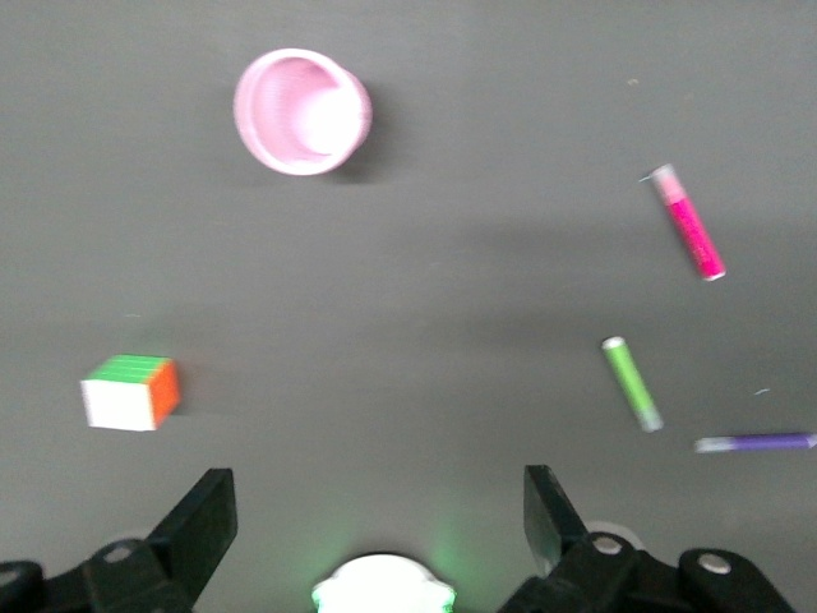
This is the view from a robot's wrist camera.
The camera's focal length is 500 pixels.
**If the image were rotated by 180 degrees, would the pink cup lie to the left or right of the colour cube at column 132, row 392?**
left

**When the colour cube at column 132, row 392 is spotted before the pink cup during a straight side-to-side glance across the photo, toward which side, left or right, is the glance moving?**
right

